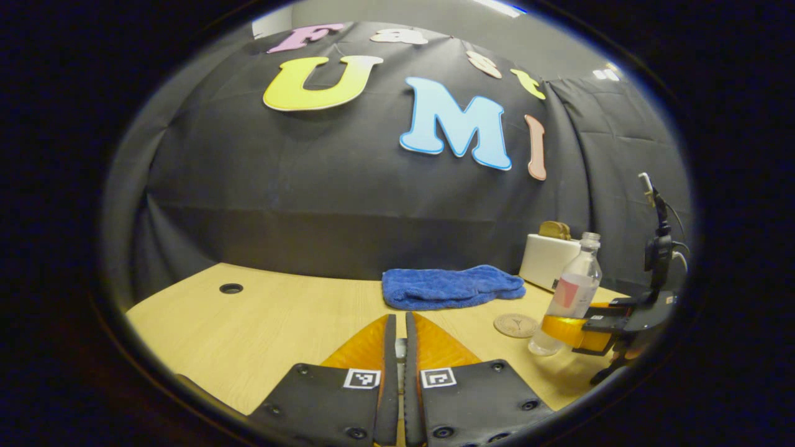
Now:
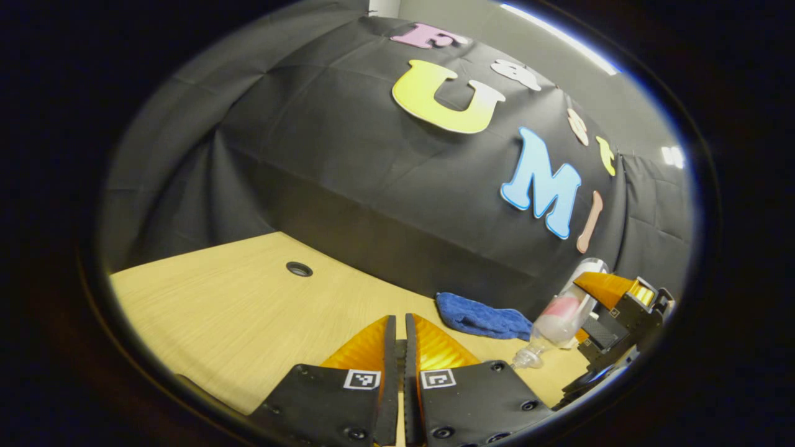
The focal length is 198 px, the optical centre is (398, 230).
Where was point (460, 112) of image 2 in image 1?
[332, 88]
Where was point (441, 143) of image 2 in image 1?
[323, 123]
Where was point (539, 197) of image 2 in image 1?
[454, 136]
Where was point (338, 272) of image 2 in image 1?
[271, 281]
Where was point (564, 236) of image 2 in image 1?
[505, 166]
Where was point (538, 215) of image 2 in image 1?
[460, 153]
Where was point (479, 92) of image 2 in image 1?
[351, 63]
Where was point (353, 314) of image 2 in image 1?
[273, 317]
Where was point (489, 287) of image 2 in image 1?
[440, 248]
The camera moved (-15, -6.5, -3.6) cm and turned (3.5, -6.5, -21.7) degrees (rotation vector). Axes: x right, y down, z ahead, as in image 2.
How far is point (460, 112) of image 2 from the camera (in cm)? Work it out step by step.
In image 1: (332, 88)
Lens distortion: too large to triangulate
Depth ≈ 47.6 cm
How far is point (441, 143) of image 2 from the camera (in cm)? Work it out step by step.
In image 1: (323, 123)
Lens distortion: too large to triangulate
Depth ≈ 49.0 cm
